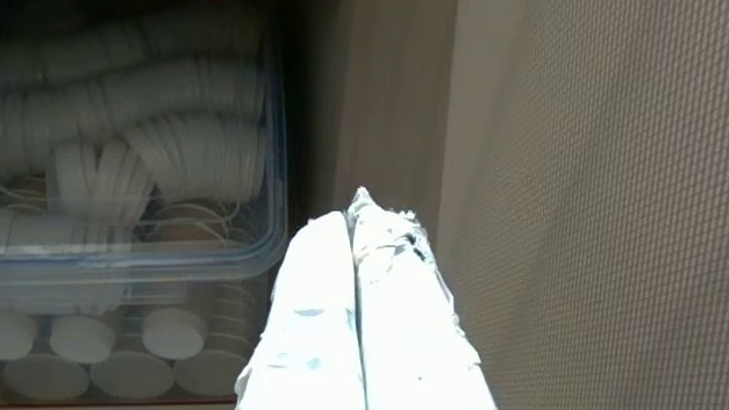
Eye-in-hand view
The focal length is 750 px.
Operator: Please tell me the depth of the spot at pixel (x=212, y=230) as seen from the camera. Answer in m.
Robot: It's about 0.668 m away.
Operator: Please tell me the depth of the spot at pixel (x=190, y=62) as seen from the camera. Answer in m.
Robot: It's about 0.752 m away.
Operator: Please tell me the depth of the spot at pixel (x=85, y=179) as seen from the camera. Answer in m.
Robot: It's about 0.630 m away.
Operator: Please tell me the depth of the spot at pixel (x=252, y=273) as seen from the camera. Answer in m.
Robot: It's about 0.576 m away.
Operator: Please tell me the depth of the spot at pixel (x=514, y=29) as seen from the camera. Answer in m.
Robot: It's about 0.206 m away.
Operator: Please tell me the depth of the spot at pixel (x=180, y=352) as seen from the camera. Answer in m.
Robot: It's about 0.663 m away.
